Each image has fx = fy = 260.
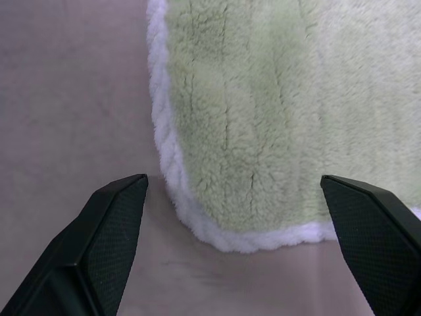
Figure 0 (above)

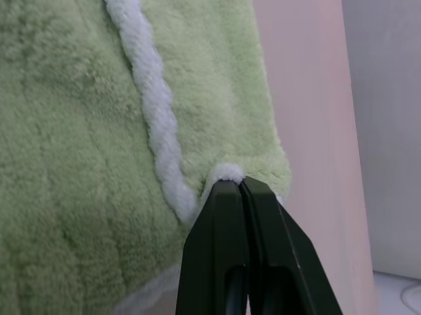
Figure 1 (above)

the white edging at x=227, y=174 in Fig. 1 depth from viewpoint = 0.088 meters
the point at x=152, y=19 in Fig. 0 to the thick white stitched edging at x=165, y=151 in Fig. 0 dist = 0.050 meters
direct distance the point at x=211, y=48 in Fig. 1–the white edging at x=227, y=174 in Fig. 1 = 0.050 meters
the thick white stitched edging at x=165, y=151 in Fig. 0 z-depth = 0.095 meters
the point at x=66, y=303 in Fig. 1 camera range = 0.056 meters
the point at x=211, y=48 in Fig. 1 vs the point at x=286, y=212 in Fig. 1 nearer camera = The point at x=286, y=212 in Fig. 1
